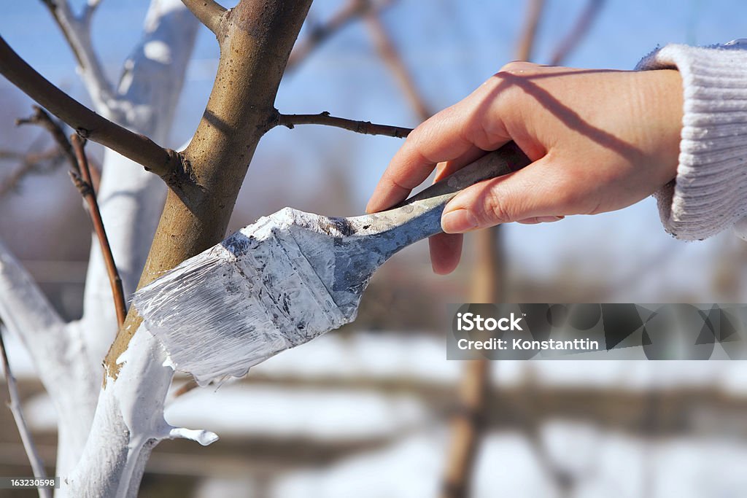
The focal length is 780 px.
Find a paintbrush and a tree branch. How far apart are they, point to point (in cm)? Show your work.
Paintbrush: at (290, 276), depth: about 33.8 cm
Tree branch: at (98, 225), depth: about 43.8 cm
Offset across the image: about 12.1 cm
Depth offset = 43.8 - 33.8 = 10.0 cm
Distance = sqrt(offset across the image^2 + depth offset^2) = sqrt(12.1^2 + 10.0^2) = 15.7 cm
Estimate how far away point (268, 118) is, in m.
0.368
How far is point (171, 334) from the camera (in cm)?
35.0
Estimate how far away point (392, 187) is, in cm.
39.2
